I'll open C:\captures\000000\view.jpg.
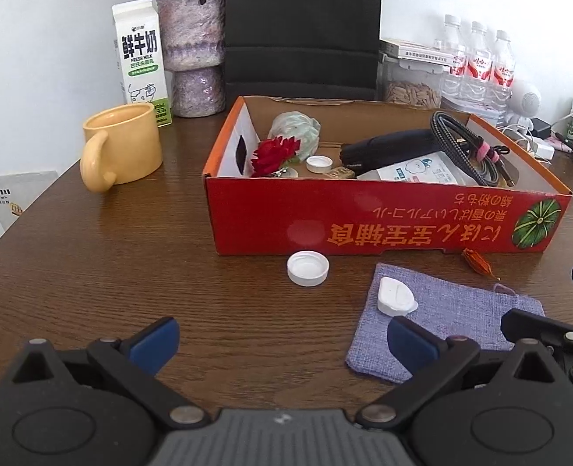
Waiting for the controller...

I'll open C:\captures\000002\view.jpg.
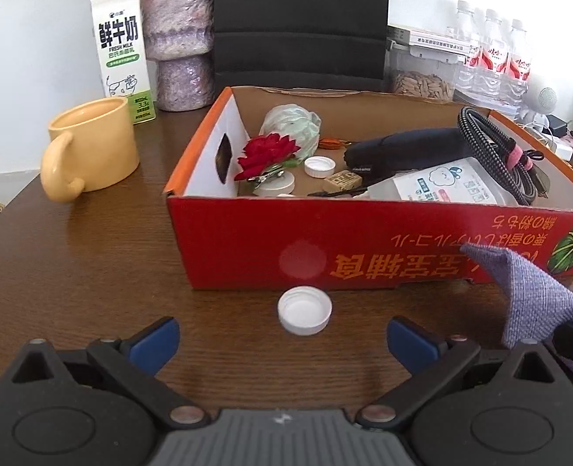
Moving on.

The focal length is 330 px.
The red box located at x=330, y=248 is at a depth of 17 centimetres.
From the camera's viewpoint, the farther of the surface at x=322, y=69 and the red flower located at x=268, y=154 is the surface at x=322, y=69.
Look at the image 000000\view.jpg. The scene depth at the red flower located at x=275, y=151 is 32 centimetres.
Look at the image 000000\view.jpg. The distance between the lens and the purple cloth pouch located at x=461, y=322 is 20 centimetres.
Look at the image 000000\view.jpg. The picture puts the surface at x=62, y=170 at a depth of 76 centimetres.
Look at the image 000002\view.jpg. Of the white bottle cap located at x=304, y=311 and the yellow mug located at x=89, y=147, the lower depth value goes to the white bottle cap.
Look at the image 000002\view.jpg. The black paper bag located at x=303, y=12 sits 39 centimetres from the camera.
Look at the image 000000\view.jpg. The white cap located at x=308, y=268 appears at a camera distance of 23 centimetres.
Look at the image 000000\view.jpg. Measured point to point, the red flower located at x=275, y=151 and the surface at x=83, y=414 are 29 centimetres apart.
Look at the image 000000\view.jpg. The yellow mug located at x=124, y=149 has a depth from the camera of 33 centimetres.
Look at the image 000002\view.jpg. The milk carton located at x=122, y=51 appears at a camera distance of 38 centimetres.
